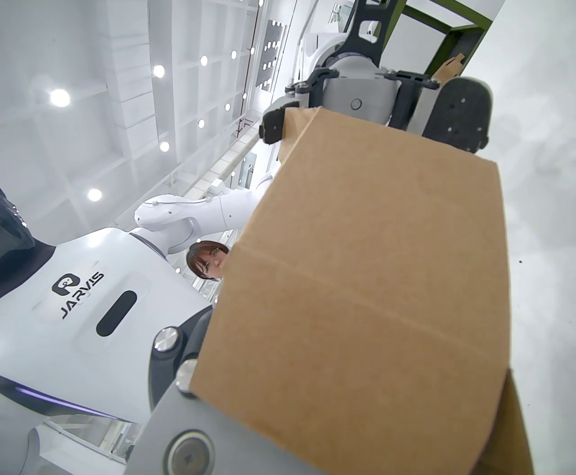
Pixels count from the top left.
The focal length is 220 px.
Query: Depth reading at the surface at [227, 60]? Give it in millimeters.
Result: 5074 mm
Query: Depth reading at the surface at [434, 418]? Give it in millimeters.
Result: 44 mm
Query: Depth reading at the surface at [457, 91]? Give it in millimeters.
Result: 117 mm
